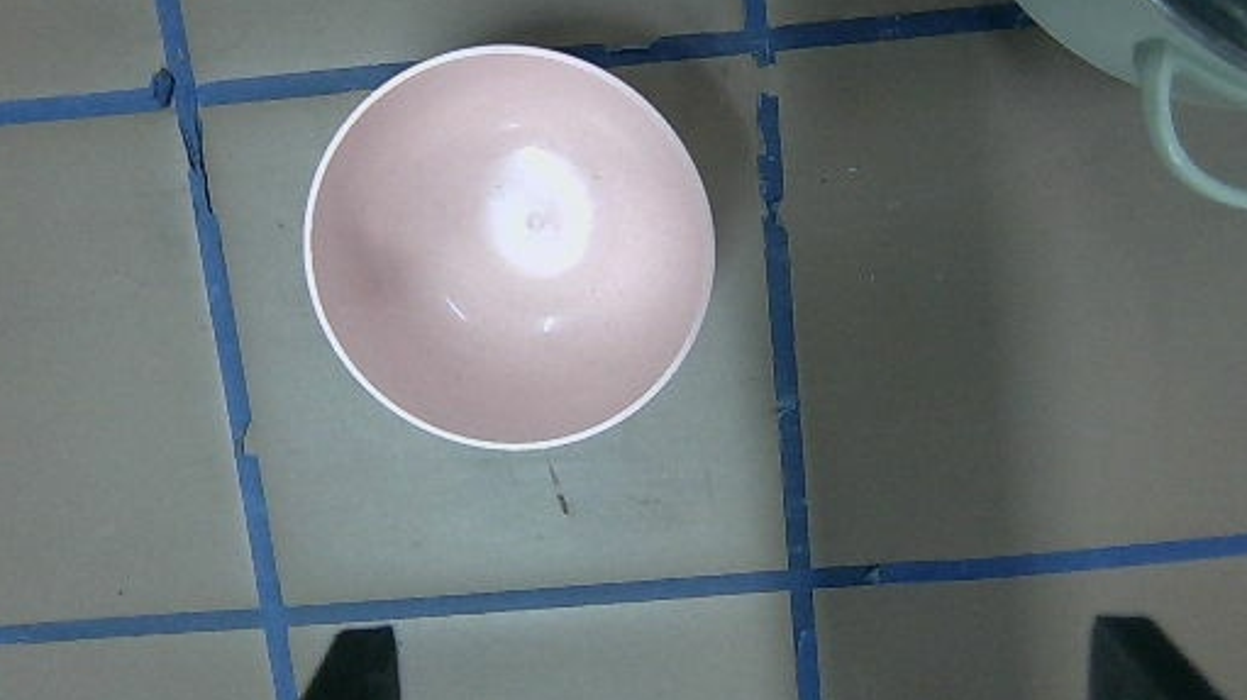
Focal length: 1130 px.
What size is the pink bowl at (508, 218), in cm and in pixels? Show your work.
Real span ≈ 14.8 cm
Opposite edges: (306, 247), (713, 247)
Apparent span = 713 - 306 = 407 px
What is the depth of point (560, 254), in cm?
46.8
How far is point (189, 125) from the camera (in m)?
0.47
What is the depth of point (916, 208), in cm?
46.8
